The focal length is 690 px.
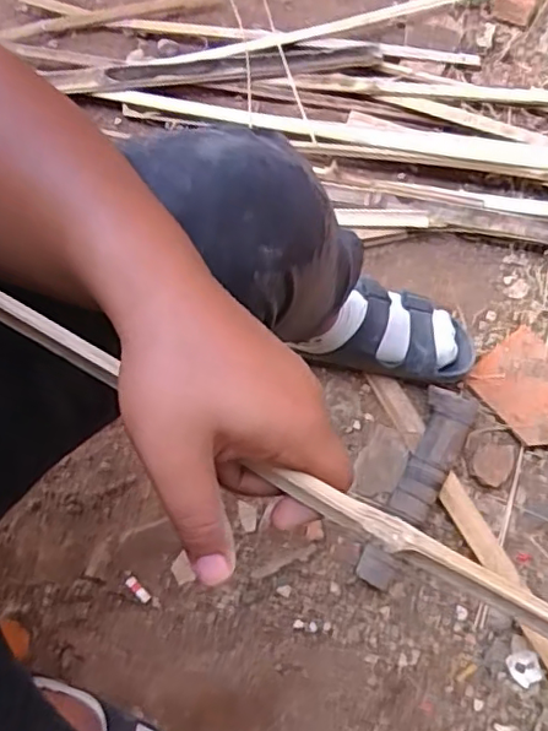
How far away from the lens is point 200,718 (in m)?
0.724

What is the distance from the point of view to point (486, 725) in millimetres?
736

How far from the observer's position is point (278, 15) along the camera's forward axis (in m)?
1.080

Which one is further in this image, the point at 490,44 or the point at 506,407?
the point at 490,44

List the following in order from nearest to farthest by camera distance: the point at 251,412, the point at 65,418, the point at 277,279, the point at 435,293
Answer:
the point at 251,412, the point at 277,279, the point at 65,418, the point at 435,293

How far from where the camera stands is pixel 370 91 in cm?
99.5

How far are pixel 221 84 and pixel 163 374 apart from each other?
79.5cm

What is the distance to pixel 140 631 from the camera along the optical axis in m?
0.747

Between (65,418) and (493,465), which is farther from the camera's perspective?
(493,465)

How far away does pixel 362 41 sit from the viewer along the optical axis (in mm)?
1031

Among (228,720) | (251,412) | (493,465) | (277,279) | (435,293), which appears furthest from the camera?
(435,293)

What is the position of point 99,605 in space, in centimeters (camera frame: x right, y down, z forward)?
(-18.9, 26.0, 75.0)

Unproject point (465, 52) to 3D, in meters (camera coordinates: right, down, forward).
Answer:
(0.291, -0.476, 1.046)

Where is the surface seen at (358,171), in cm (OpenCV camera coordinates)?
(11.8, -27.1, 96.1)

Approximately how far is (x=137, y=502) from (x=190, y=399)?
0.518 meters

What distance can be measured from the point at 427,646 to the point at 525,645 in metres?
0.107

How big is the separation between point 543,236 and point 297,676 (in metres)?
0.630

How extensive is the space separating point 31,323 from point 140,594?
49.8 cm

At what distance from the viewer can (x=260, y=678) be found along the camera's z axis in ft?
2.442

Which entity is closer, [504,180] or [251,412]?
[251,412]

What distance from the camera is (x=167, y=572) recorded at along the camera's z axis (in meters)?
0.767

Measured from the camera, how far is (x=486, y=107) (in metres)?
0.985

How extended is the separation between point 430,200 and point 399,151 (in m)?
0.090
